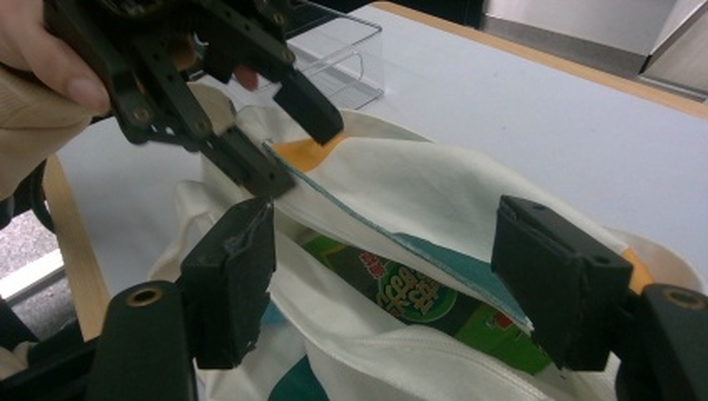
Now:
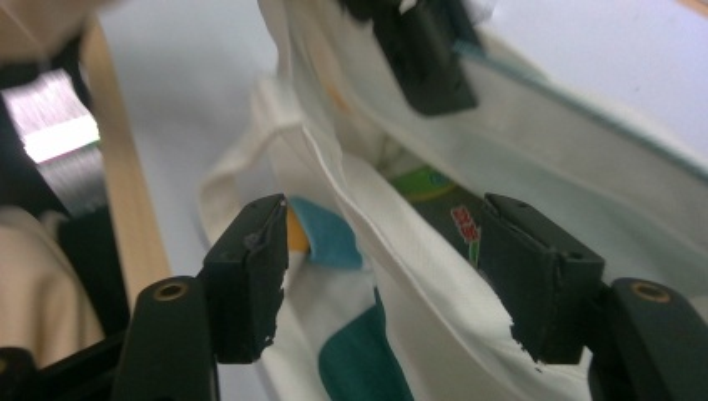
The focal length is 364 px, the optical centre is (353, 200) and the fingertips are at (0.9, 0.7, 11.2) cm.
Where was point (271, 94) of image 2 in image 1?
[184, 193]
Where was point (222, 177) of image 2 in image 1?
[168, 262]
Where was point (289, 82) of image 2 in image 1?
[201, 182]
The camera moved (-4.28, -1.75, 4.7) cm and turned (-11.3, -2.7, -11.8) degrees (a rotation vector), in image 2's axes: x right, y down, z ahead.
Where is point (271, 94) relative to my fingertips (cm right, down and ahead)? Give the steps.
In image 1: (184, 193)
Lens distortion: small
With the camera's turn undone = (184, 193) rotated by (11.3, 2.7, 11.8) degrees = (212, 88)
Disparity in x = 212 − 271 = -59 px
Pixels from centre = 212 − 353 = -141 px
Depth = (focal length × move right − pixels from centre × move ahead) ÷ disparity = (364 × (-4.28) − (-141) × 4.7) ÷ (-59) = (-1557.92 − (-662.7)) ÷ (-59) = -895.22 ÷ (-59) = 15.2 cm
Right of the camera = (x − centre x) × depth ÷ focal length = (271 − 353) × 15.2 ÷ 364 = -3.4 cm
Down from the camera = (y − centre y) × depth ÷ focal length = (94 − 200) × 15.2 ÷ 364 = -4.4 cm
Offset = (right, down, depth) − fingertips = (-3.4, -4.4, 15.2) − (0.9, 0.7, 11.2) = (-4.3, -5.1, 4.0) cm
Between the fingers? no
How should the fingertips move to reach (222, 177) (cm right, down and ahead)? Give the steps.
In image 1: (168, 262)
Lens distortion: small, but the parallax is too slight for a reliable depth
Depth ≈ 24.4 cm
Right of the camera = (x − centre x) × depth ÷ focal length = (222 − 353) × 24.4 ÷ 364 = -8.8 cm
Down from the camera = (y − centre y) × depth ÷ focal length = (177 − 200) × 24.4 ÷ 364 = -1.5 cm
Offset = (right, down, depth) − fingertips = (-8.8, -1.5, 24.4) − (0.9, 0.7, 11.2) = (-9.7, -2.2, 13.2) cm
Between the fingers? no
